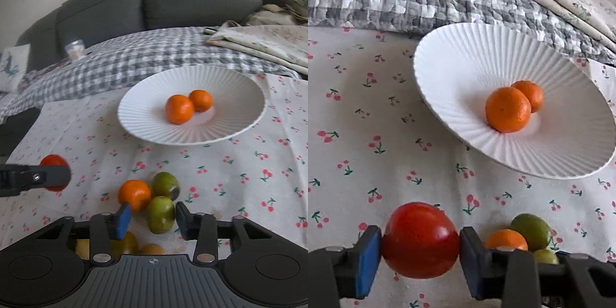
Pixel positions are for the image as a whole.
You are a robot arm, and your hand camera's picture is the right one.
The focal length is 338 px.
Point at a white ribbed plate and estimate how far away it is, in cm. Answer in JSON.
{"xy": [462, 62], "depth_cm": 33.5}
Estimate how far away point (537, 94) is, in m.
0.31
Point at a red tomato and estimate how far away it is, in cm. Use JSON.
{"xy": [420, 240], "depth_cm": 13.5}
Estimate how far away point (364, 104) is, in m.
0.30
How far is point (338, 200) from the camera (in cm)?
23.6
